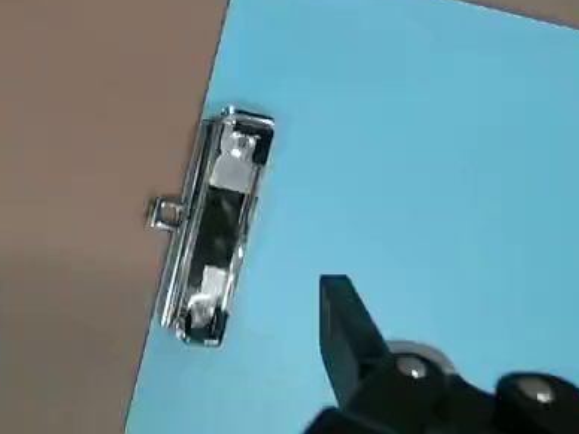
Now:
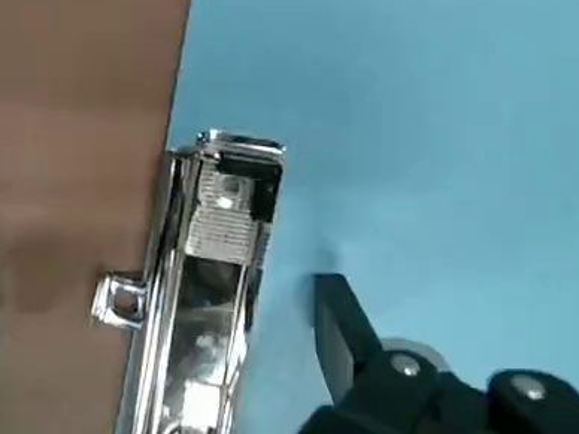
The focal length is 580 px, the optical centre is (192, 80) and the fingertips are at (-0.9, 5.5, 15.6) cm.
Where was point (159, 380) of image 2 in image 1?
[187, 264]
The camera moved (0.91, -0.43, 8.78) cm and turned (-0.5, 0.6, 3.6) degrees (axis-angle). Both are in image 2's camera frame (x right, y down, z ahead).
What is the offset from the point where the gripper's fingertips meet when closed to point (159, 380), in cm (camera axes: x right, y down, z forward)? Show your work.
Same point in image 1: (187, 264)
Lens distortion: small
Corrected for the turn = (187, 264) rotated by (0.5, -0.6, -3.6) degrees = (192, 259)
Disparity in y = 259 - 380 = -121 px
Pixels from centre = 259 - 80 = 179 px
Depth = (focal length × move down - pixels from centre × move ahead) / disparity = (580 × (-0.43) - 179 × 8.78) / (-121) = (-249.4 - 1571.62) / (-121) = -1821.02 / (-121) = 15.0 cm
Right of the camera = (x - centre x) × depth / focal length = (159 - 192) × 15.0 / 580 = -0.9 cm
Down from the camera = (y - centre y) × depth / focal length = (380 - 80) × 15.0 / 580 = 7.8 cm
From the fingertips = (right, down, depth) - fingertips = (-0.9, 7.8, 15.0) - (-0.9, 5.5, 15.6) = (0.0, 2.3, -0.6) cm
Is that point where the fingertips would close? no
